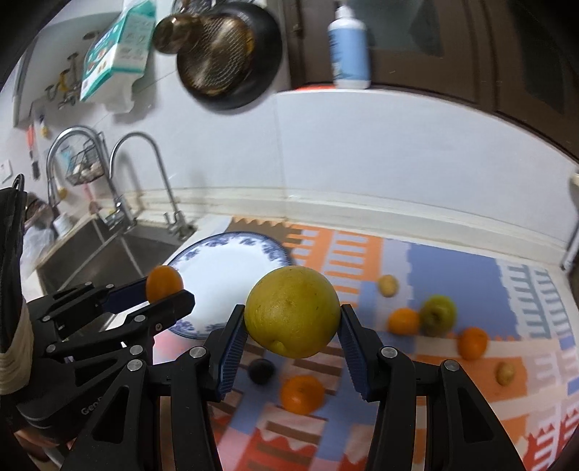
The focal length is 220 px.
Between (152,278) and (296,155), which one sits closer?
(152,278)

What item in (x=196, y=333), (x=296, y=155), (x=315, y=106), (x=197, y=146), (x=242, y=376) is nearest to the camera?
(x=242, y=376)

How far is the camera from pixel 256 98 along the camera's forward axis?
31.4 cm

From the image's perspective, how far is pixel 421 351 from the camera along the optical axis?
0.201 metres

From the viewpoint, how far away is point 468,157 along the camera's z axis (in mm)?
255

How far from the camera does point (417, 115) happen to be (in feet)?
0.833

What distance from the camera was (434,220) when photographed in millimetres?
333

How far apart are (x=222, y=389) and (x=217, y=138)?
0.445 metres

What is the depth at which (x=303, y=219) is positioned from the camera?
42.9cm

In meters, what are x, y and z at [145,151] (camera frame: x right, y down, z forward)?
(-0.405, -0.268, 0.472)

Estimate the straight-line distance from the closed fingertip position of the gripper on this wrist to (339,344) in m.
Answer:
0.129

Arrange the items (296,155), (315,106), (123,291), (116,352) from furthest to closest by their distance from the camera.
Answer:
(296,155) → (315,106) → (123,291) → (116,352)

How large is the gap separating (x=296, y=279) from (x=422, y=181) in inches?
12.87

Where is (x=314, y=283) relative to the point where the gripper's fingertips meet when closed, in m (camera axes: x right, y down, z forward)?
(0.010, -0.020, -0.022)

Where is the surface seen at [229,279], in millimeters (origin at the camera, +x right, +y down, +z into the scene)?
(-93, 44, 318)

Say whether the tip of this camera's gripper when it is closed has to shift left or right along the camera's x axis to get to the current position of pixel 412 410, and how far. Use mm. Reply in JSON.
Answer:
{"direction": "right", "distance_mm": 34}

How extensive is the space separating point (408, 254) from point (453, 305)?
0.472 ft

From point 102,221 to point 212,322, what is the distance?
1.667 ft

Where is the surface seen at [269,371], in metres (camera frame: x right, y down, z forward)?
(-0.022, 0.119, 0.193)

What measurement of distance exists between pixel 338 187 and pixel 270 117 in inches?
6.90

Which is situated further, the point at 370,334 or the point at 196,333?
the point at 196,333

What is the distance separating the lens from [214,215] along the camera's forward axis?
19.47 inches

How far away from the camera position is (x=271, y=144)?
14.59 inches

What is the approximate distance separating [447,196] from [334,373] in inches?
13.14

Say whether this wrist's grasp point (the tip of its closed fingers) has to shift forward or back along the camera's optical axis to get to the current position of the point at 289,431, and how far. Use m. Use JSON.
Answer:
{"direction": "forward", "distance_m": 0.025}

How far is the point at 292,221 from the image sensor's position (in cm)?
43.3

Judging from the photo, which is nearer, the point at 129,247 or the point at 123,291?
the point at 123,291
